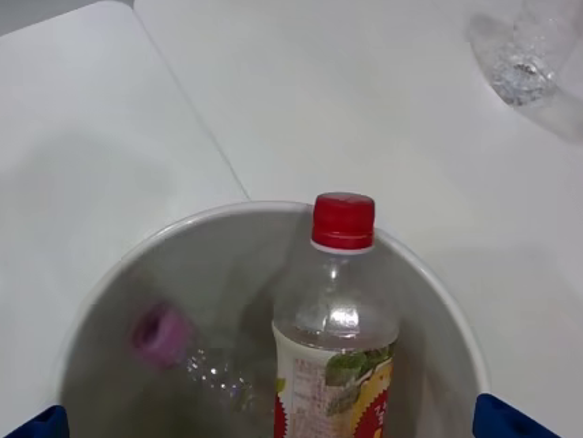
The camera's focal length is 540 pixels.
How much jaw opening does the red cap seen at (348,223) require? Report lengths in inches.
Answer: 1.1 inches
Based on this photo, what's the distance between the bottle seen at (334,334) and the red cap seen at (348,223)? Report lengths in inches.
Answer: 2.2 inches
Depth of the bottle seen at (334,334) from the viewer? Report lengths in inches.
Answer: 10.5 inches
